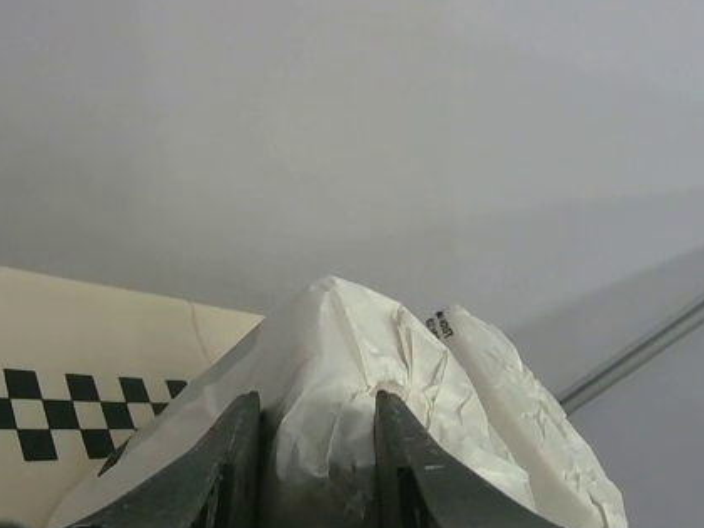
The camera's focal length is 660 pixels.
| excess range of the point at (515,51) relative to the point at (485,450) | 32 centimetres |
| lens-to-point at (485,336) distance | 27 centimetres |
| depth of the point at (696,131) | 64 centimetres |
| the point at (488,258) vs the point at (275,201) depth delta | 18 centimetres |
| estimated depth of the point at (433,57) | 46 centimetres |
